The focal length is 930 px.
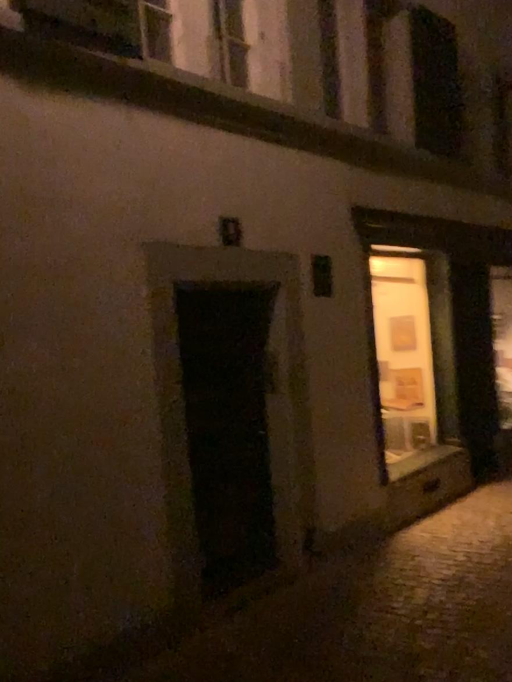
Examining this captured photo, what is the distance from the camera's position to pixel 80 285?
4357mm

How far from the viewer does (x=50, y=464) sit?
4.13 meters

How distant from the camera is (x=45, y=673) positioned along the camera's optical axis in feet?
13.1

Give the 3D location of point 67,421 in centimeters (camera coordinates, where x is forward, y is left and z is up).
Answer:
(423, 85, -36)

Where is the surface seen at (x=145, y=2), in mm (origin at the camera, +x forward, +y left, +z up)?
(4822, 558, 1727)

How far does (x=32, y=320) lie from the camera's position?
4.08m

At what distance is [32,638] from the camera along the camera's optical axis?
396 cm

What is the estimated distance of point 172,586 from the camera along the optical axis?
4.87m

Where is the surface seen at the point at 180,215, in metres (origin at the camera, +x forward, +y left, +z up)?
(5.05, 0.40, 0.67)

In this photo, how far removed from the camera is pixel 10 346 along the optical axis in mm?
3960

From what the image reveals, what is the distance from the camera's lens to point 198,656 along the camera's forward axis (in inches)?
178

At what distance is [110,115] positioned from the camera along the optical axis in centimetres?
460
